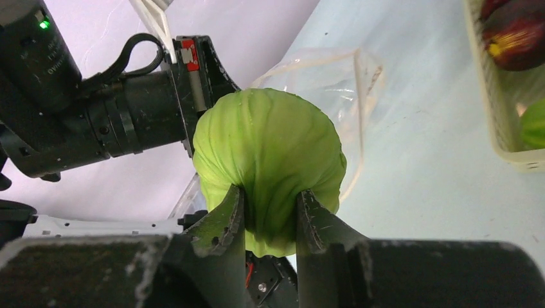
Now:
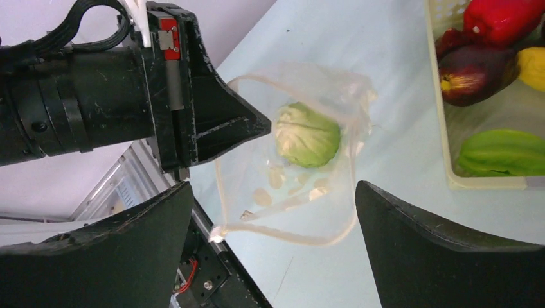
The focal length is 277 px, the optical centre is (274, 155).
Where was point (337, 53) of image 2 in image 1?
[375, 44]
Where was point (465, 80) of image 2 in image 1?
[516, 37]
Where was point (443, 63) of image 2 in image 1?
[487, 25]
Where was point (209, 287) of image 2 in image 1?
[264, 289]
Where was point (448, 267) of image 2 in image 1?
on the gripper
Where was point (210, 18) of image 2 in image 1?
[254, 39]
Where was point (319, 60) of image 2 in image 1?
[357, 55]
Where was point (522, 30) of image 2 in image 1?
out of view
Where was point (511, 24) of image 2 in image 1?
out of view
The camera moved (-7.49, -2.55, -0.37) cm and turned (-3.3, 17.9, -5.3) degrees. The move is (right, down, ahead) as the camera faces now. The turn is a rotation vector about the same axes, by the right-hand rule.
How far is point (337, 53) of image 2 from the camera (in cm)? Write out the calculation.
Same point in image 1: (375, 44)
Lens distortion: small
Without the rotation = (375, 44) rotated by (3.3, -17.9, 5.3) degrees = (296, 39)
Shift in x = 296 − 337 = -41 px
Pixels from centre = 296 − 274 = 22 px
Depth = (focal length × move right − pixels from centre × move ahead) / shift = (277 × (-7.49) − 22 × (-0.37)) / (-41) = (-2074.73 − (-8.14)) / (-41) = -2066.59 / (-41) = 50.4 cm
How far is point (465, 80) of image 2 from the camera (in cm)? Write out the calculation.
Same point in image 1: (516, 37)
Lens distortion: small
Without the rotation = (516, 37) rotated by (3.3, -17.9, 5.3) degrees = (404, 58)
Shift in x = 404 − 465 = -61 px
Pixels from centre = 404 − 274 = 130 px
Depth = (focal length × move right − pixels from centre × move ahead) / shift = (277 × (-7.49) − 130 × (-0.37)) / (-61) = (-2074.73 − (-48.1)) / (-61) = -2026.63 / (-61) = 33.2 cm
